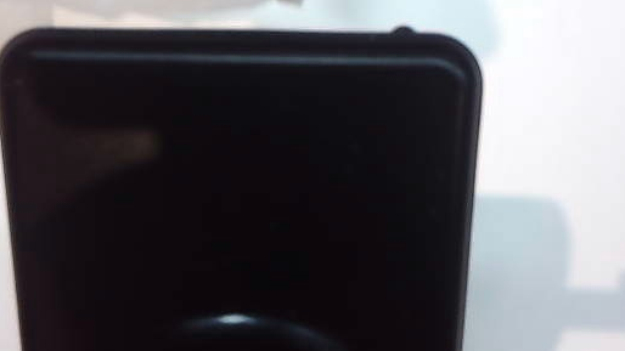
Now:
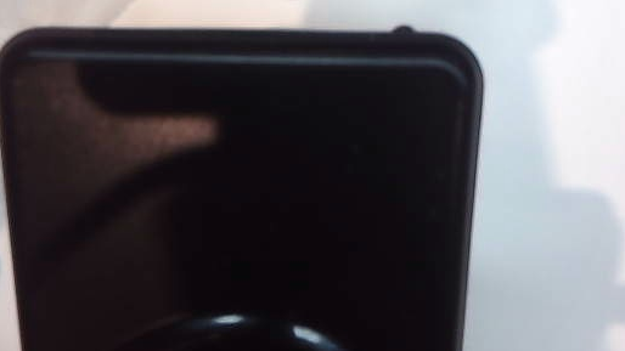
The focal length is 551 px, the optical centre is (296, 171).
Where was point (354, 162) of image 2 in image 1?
moved
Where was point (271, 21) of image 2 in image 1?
hidden
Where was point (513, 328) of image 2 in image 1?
hidden
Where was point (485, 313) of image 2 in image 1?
hidden
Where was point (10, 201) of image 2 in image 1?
on the gripper
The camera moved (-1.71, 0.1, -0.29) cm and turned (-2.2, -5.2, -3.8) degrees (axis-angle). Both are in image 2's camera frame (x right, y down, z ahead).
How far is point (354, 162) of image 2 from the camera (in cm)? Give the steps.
Same point in image 1: it moved, so can't triangulate
Estimated depth ≈ 7.8 cm
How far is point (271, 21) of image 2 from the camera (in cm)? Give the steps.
Same point in image 1: hidden, so can't triangulate
Estimated depth ≈ 20.8 cm
